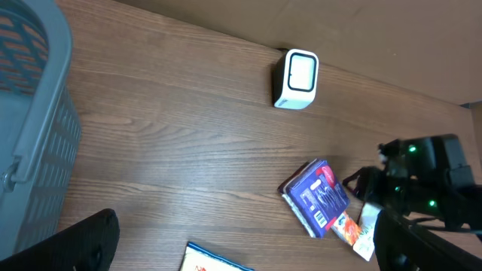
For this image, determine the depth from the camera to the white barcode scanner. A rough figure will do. Around 55cm.
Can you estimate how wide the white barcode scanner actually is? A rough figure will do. Approximately 11cm.
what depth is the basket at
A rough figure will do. 20cm.
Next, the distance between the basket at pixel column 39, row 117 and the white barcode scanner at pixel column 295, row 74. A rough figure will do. 47cm
